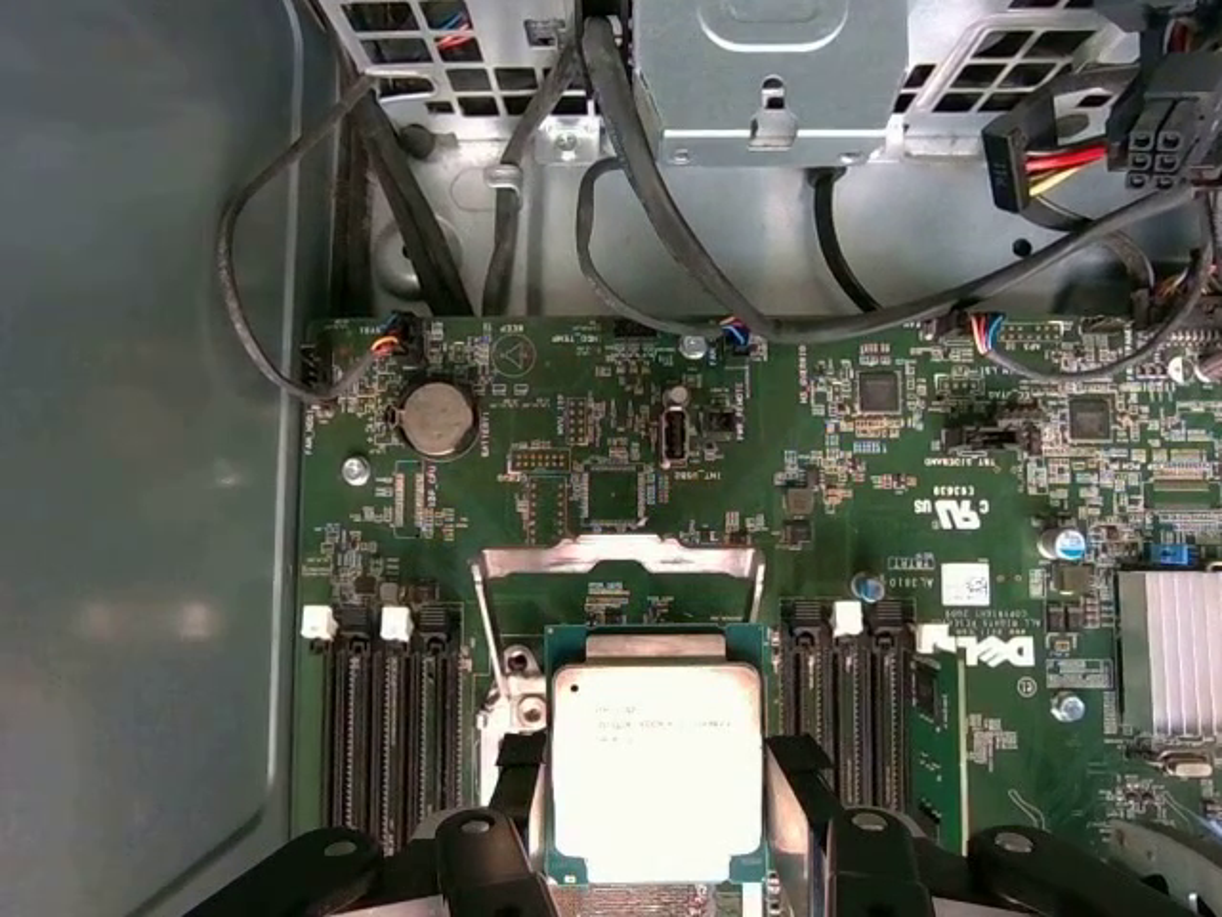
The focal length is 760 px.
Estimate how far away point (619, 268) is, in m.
0.230
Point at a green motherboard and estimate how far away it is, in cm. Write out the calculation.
Pixel: (927, 491)
Endpoints: (298, 584), (1116, 584)
Size in the image = 1116 − 298 = 818 px
Actual size ≈ 22.5 cm
Distance = focal length × actual size ÷ size in the image = 760 × 22.5 ÷ 818 = 20.9 cm
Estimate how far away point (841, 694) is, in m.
0.201
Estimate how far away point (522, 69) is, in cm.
20.2
